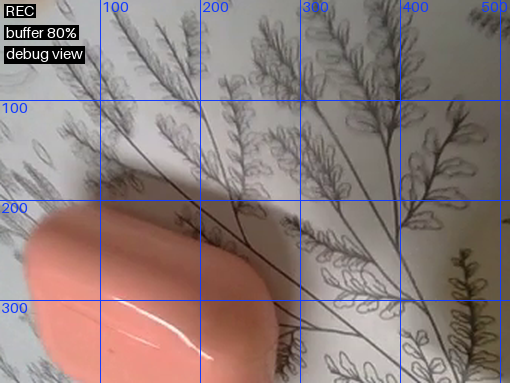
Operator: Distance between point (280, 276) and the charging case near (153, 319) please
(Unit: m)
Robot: 0.026
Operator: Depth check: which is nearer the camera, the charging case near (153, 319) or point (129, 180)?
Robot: charging case near (153, 319)
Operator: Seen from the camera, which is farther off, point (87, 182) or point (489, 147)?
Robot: point (87, 182)
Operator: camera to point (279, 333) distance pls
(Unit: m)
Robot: 0.119
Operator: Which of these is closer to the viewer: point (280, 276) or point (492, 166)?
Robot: point (492, 166)
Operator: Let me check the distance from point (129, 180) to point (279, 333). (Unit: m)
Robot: 0.045
